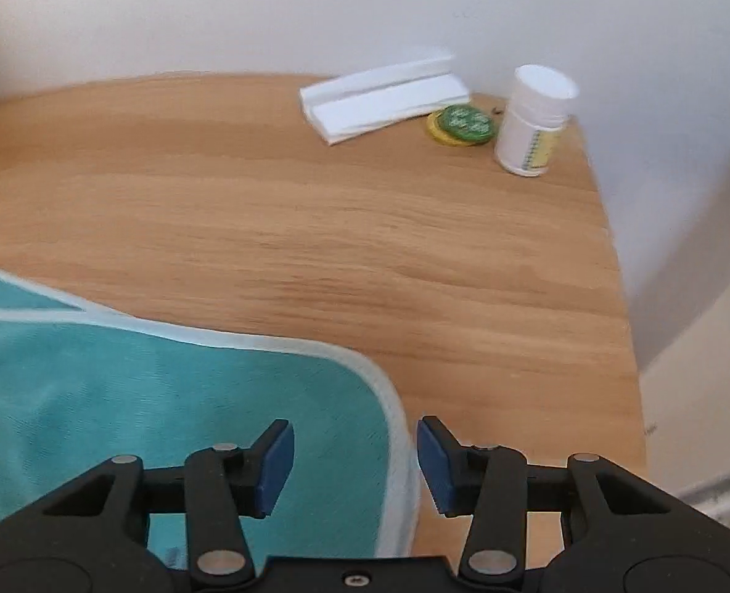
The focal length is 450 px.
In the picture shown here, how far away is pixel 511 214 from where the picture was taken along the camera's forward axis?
0.273 meters

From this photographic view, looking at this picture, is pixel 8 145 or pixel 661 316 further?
pixel 661 316

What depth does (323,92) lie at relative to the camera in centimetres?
30.3

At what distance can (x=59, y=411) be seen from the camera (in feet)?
0.600

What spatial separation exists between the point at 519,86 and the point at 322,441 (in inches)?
8.75

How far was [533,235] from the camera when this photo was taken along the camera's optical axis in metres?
0.265

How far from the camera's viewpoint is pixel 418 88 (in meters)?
0.317

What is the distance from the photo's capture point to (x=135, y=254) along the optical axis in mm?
246

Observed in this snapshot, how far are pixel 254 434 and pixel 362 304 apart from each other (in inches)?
3.38

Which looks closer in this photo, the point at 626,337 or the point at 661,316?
the point at 626,337

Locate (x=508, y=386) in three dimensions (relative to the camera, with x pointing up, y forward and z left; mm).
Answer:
(-42, 210, -69)

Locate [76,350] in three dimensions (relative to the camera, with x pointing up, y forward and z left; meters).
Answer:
(-0.026, 0.201, 0.147)

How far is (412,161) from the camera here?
292 millimetres

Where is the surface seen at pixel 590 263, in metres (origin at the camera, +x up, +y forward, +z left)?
(0.021, 0.256, -0.137)

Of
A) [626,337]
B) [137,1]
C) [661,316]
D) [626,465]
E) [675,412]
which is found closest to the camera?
[626,465]

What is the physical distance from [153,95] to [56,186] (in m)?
0.114

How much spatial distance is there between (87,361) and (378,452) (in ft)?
0.486

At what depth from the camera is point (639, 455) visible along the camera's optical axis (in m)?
0.191

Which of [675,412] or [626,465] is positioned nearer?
[626,465]

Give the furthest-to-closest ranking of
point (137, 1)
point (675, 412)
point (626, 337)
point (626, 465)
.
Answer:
point (675, 412) > point (137, 1) > point (626, 337) > point (626, 465)

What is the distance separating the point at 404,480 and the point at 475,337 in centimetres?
8.1

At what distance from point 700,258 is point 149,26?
1.989 feet

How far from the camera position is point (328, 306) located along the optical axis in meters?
0.233
